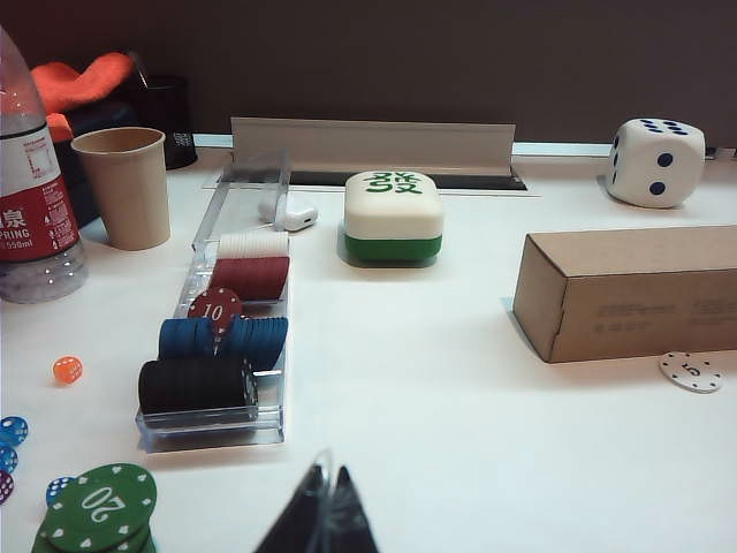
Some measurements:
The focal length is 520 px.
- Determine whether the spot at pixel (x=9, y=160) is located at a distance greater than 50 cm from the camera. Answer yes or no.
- no
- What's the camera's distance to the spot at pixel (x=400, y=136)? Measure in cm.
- Approximately 68.8 cm.
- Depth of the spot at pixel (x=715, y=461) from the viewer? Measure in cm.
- Somewhere near 28.7 cm.
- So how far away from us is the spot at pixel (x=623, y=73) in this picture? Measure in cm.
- The spot at pixel (x=623, y=73) sits about 68.7 cm away.
